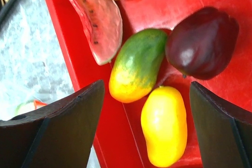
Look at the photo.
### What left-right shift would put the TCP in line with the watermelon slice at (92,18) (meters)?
Roughly 0.079 meters left.

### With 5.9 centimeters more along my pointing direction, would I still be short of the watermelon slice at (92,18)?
yes

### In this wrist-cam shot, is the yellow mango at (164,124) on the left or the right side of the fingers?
right

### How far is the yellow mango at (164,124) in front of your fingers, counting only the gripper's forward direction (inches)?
0.4 inches from the fingertips.

